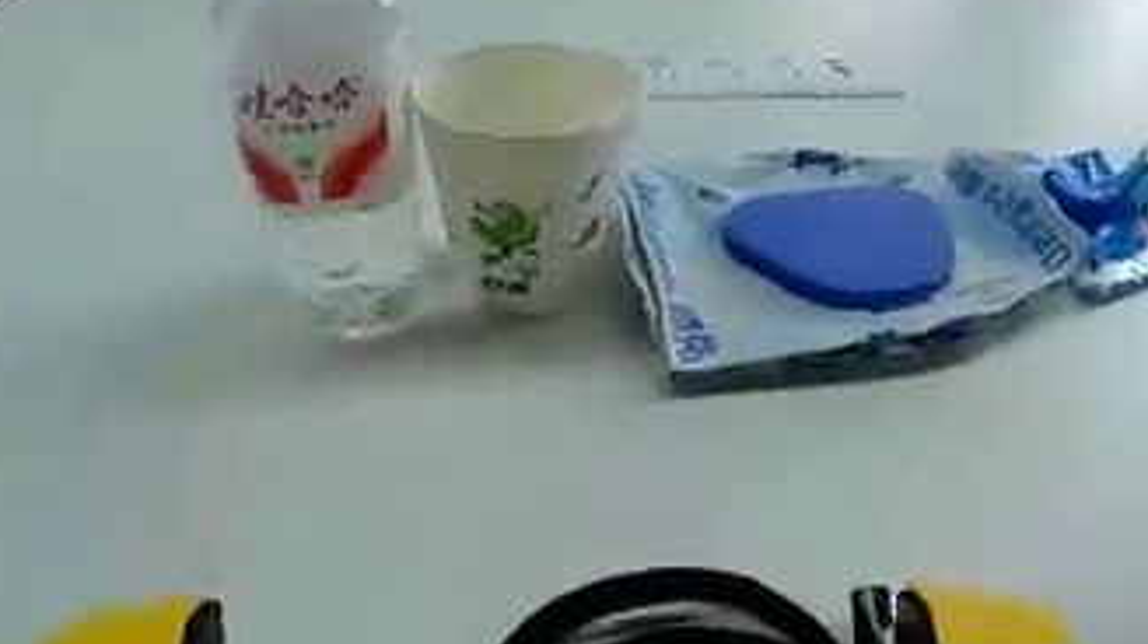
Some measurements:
<question>If the wrist camera rolled 180 degrees about its lens axis, on which side of the paper cup would the blue packet at (x=1104, y=204) appear, right or left?</question>
<answer>left</answer>
<question>Suppose the paper cup and the blue packet at (x=1104, y=204) swapped positions. From the camera's view, which side of the blue packet at (x=1104, y=204) would the paper cup sit on, left or right?</question>
<answer>right</answer>
